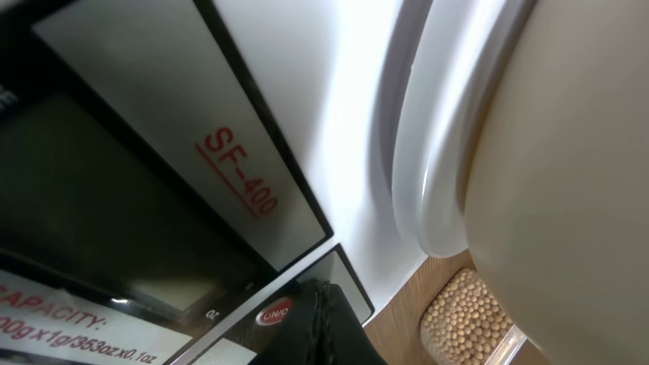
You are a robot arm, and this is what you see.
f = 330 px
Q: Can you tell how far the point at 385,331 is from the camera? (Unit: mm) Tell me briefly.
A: Estimated at 251 mm.
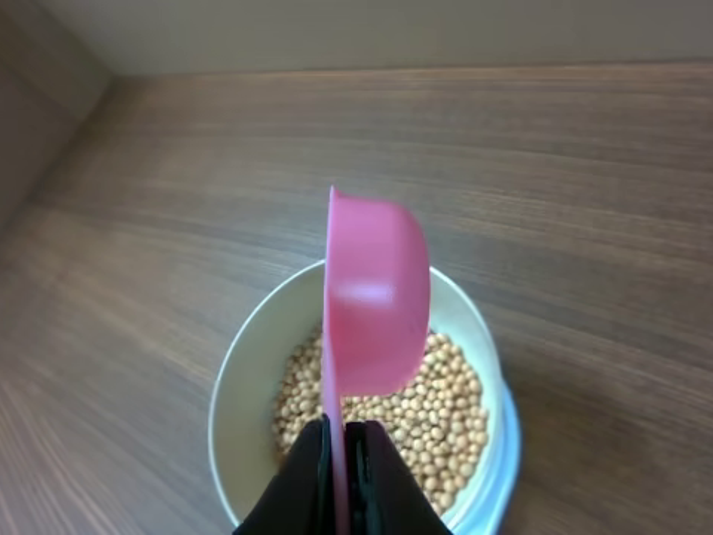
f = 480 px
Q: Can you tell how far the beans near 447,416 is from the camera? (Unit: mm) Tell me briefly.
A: Estimated at 278 mm.
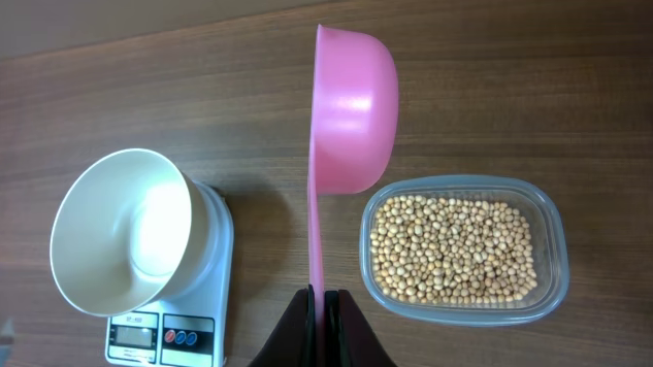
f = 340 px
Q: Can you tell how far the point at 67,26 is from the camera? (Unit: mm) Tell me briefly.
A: Estimated at 533 mm.
